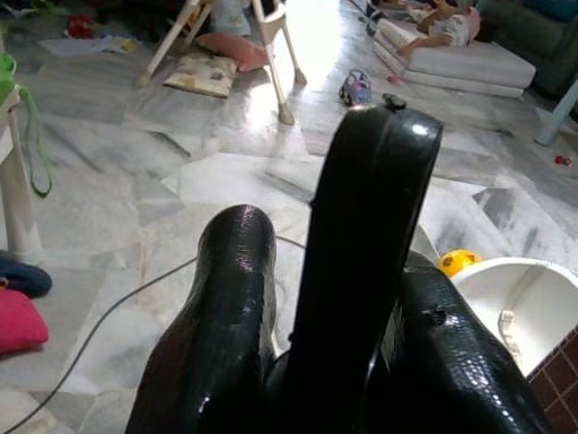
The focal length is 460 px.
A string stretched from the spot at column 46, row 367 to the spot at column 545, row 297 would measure 112.0 cm.
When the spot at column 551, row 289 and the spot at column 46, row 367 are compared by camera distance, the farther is the spot at column 551, row 289.
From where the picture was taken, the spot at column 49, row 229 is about 115.8 cm away.
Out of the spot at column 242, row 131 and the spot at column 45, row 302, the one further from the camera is the spot at column 242, row 131.
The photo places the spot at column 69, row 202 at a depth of 125.4 cm.
